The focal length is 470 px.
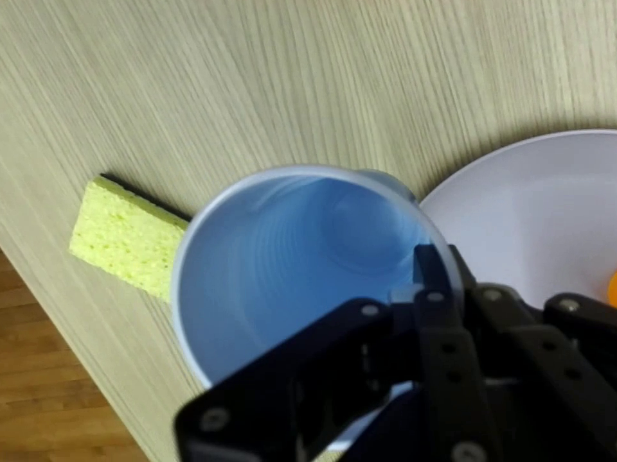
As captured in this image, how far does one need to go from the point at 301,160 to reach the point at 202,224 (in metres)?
0.182

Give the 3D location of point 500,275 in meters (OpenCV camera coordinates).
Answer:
(0.139, 0.032, 0.330)

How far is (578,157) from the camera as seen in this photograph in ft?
0.935

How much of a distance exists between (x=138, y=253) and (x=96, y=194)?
52 mm

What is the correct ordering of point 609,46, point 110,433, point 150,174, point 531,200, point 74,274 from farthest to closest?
point 110,433
point 74,274
point 150,174
point 531,200
point 609,46

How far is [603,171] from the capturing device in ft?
0.931

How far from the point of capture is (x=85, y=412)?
1759 mm

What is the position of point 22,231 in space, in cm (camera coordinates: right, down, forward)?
(-23.7, 0.0, 41.7)

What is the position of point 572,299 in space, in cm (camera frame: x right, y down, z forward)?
(6.9, 1.8, 11.8)

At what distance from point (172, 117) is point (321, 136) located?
10.7 cm

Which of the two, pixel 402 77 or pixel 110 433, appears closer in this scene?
pixel 402 77

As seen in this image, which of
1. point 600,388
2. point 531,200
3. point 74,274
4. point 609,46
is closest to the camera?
point 600,388

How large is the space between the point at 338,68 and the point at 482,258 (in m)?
0.165

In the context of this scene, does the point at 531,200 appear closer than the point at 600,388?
No

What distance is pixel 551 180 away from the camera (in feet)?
0.964

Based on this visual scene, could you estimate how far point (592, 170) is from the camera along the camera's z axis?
0.285m

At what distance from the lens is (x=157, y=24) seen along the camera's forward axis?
1.046 feet

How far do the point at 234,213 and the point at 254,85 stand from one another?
6.70 inches

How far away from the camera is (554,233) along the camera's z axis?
12.14 inches

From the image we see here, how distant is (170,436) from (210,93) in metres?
0.281

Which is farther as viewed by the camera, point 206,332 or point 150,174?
point 150,174

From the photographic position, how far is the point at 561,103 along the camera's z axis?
0.279 metres

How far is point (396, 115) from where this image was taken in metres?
0.306
